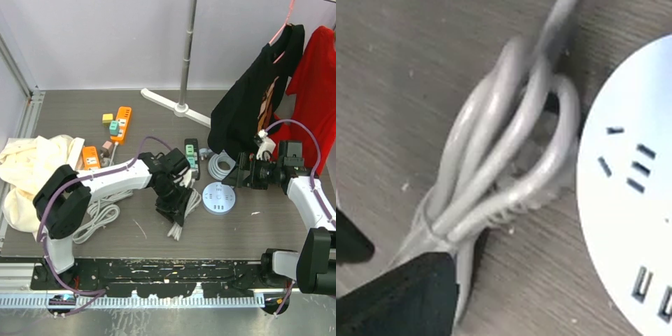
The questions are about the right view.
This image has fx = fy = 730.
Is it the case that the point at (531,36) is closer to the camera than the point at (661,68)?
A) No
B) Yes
A
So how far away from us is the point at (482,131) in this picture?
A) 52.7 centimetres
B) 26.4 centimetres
B
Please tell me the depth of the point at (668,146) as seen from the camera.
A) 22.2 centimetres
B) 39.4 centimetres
A
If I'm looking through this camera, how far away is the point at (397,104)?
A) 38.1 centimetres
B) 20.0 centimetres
A
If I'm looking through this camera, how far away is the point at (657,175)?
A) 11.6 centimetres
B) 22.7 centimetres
B
